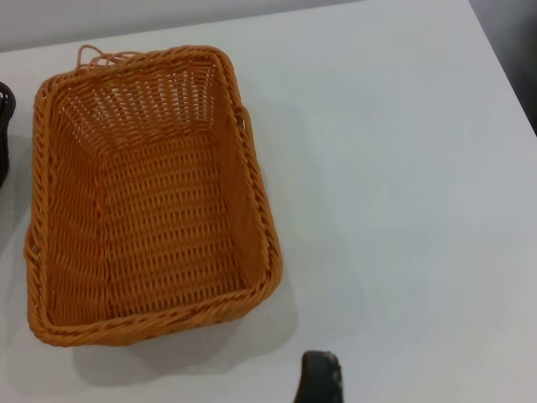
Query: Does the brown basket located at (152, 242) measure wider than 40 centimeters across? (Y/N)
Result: N
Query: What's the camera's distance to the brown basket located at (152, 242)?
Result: That's 49.6 centimeters.
